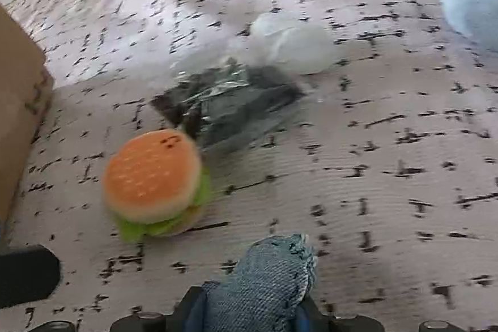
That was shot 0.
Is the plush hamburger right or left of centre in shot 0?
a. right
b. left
b.
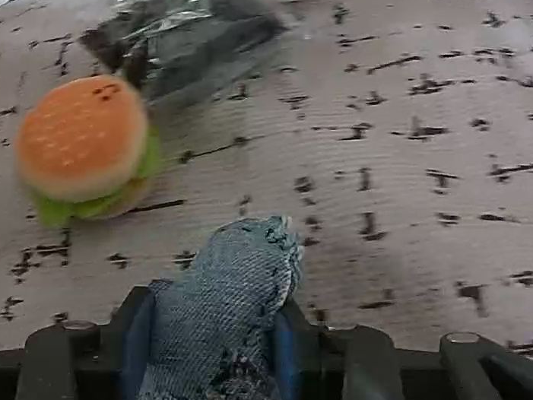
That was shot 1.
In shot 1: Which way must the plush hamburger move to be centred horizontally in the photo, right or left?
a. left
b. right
b.
